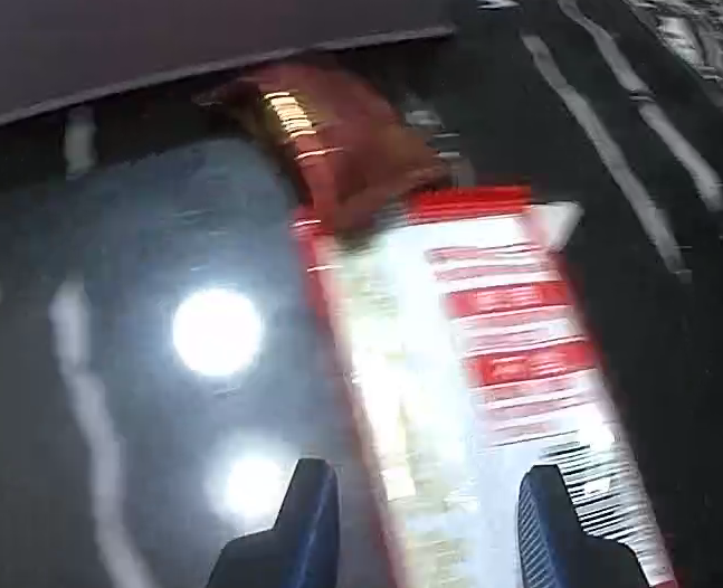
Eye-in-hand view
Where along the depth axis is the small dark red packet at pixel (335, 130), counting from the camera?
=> That's 6.8 in.
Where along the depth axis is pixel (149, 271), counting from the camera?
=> That's 6.2 in.
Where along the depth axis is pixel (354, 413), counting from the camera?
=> That's 5.7 in.
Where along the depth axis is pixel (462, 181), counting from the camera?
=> That's 7.2 in.
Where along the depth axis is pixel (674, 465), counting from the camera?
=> That's 5.6 in.
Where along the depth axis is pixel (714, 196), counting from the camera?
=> That's 7.6 in.
